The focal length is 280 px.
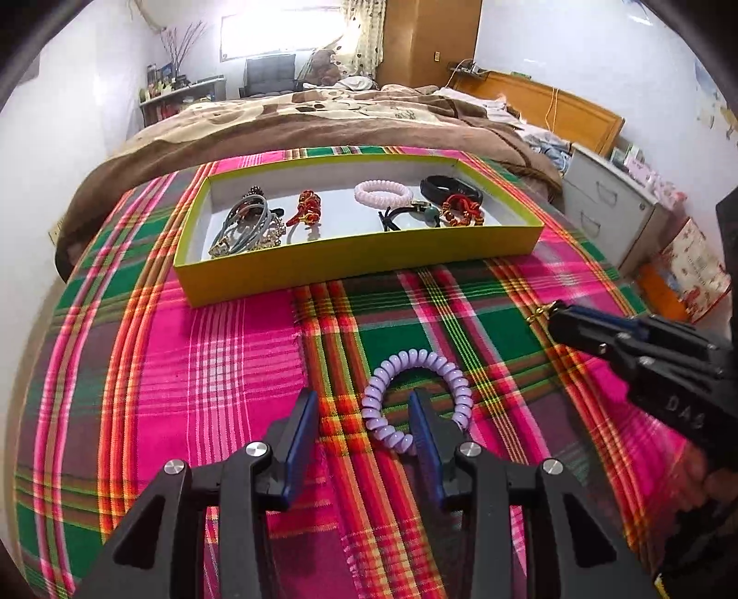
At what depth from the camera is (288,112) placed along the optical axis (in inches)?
29.12

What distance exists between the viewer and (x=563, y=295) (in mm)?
195

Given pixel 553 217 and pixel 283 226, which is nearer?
pixel 283 226

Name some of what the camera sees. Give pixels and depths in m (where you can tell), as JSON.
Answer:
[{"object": "yellow-green tray", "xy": [351, 253], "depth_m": 0.163}, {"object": "lilac spiral hair tie", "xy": [371, 402]}, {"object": "ornament", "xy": [537, 316], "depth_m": 0.175}]

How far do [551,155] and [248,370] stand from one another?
1323 millimetres

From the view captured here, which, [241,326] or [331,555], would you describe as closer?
[331,555]

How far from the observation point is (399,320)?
16.2cm

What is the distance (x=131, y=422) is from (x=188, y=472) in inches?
3.28

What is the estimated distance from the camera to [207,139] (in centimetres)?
53.7

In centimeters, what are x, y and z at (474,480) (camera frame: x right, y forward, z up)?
(2.9, 6.4, -4.3)

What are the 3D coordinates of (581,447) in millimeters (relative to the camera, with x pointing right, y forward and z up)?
(122, 114, -71)

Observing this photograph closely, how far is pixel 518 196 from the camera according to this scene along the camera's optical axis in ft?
1.033

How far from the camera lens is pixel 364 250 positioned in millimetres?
165

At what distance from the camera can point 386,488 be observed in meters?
0.104

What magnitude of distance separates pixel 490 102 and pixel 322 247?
191.4 cm

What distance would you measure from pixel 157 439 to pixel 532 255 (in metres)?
0.307

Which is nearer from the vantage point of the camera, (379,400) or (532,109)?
(379,400)

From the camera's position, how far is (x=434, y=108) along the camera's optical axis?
100.8 cm
